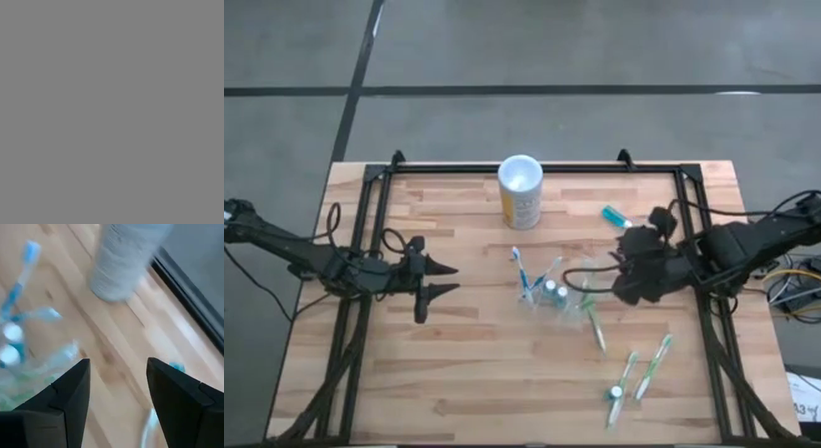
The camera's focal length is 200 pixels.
the station @ (x=8, y=357) horizontal side vs hand - Left.
end effector approach distance the station @ (x=8, y=357) - 13.2 centimeters.
